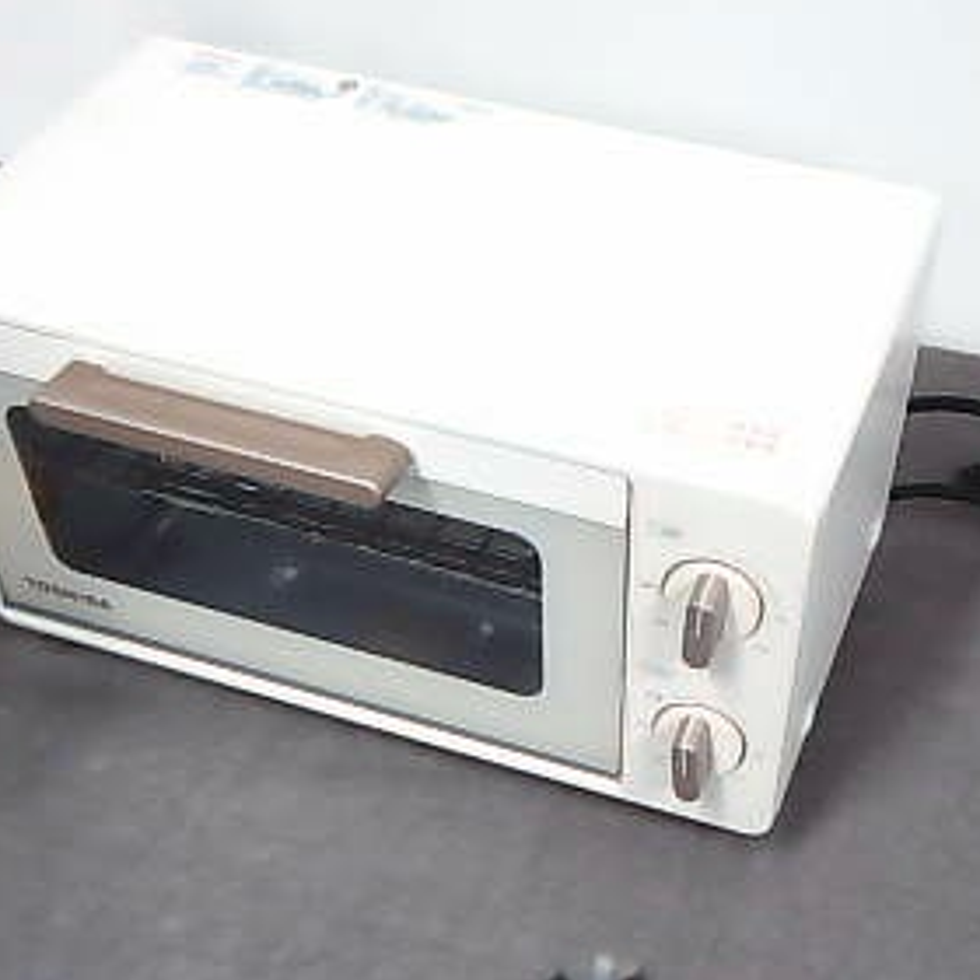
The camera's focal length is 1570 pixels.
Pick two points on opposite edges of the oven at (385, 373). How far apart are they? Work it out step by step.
Actual size ≈ 26.8 cm
Edges: (311, 707), (447, 95)
Size in pixels = sqrt((447 - 311)^2 + (707 - 95)^2) = 627 px
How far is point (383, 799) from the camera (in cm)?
68.5
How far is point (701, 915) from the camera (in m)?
0.653
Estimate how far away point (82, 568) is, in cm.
68.1
